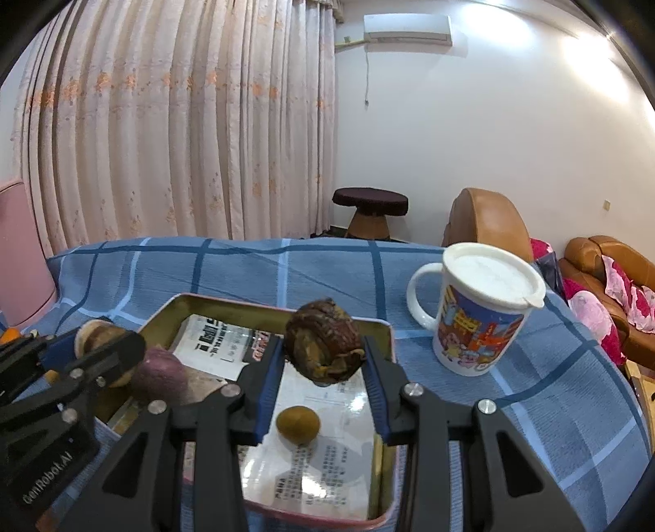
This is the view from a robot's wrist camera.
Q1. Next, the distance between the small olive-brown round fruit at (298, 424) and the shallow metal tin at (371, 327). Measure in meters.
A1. 0.096 metres

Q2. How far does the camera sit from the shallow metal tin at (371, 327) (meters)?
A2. 0.197 metres

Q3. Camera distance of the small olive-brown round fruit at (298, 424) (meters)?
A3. 0.136 metres

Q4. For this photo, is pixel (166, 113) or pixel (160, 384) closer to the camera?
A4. Pixel (160, 384)

